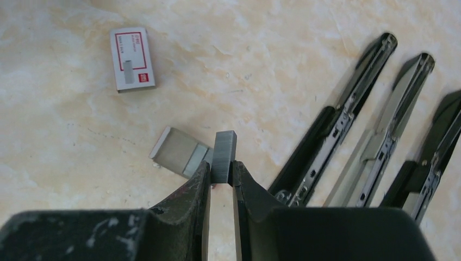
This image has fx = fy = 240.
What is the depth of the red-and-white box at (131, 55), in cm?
26.3
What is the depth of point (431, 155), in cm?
28.6
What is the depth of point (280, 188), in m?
0.256
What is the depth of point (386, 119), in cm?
28.7
